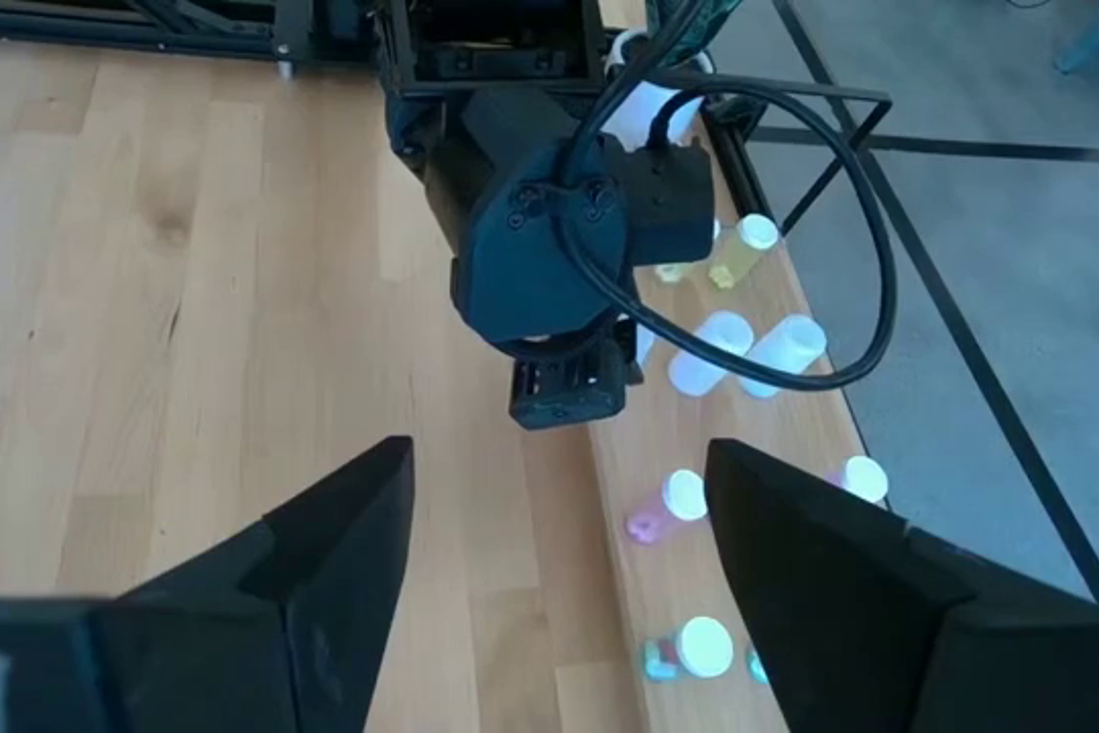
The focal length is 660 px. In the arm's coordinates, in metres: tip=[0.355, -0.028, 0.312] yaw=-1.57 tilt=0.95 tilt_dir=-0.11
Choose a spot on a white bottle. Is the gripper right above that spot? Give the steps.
White bottle: at (790, 347)
Going straight down, the gripper lands at: (423, 699)
Error right in the picture ≈ 0.214 m
Error up in the picture ≈ 0.196 m
Picture right, in the arm's axes = (cos(yaw), sin(yaw)) = (cos(-1.57), sin(-1.57)) = (0.001, -1.000)
Picture up, in the arm's axes = (-sin(yaw), cos(yaw)) = (1.000, 0.001)
Move = error right × picture right + error up × picture up = 0.214 × (0.001, -1.000) + 0.196 × (1.000, 0.001) = (0.196, -0.214) m
Target = tip + move = (0.355, -0.028) + (0.196, -0.214) = (0.551, -0.242) m
Length of the move = √(0.196² + (-0.214)²) = 0.290 m
Lined up (within 0.02 m)? 0.290 ≥ 0.02, so no
